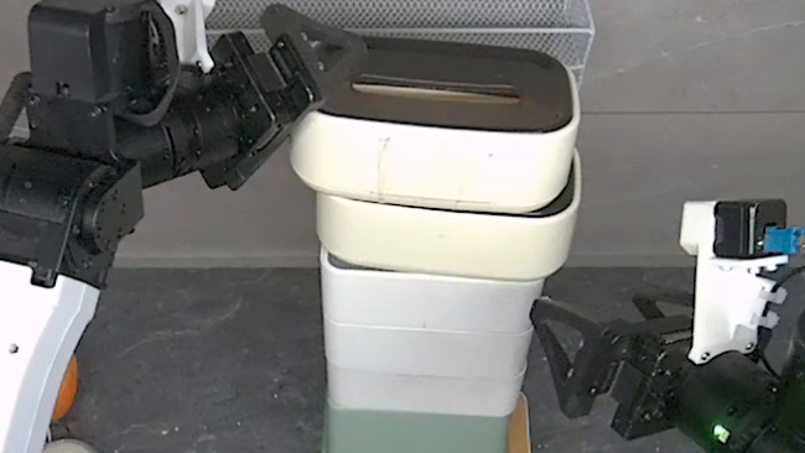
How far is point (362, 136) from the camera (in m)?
0.599
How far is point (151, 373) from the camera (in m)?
1.119
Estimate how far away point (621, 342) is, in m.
0.506
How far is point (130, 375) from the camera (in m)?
1.117
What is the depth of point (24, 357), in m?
0.455
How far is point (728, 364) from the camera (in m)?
0.510
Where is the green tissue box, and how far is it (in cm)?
(356, 440), 90.2 cm
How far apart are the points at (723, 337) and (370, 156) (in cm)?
25.2
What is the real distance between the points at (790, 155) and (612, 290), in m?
0.273
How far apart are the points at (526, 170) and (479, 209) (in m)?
0.044
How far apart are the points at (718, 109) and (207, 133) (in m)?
0.750
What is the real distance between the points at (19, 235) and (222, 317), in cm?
71.8
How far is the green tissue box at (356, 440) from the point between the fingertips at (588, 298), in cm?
35.9
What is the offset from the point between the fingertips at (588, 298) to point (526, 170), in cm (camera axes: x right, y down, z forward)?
-3.9, -8.9, 1.2
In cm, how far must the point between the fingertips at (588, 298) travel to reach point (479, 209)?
10.1
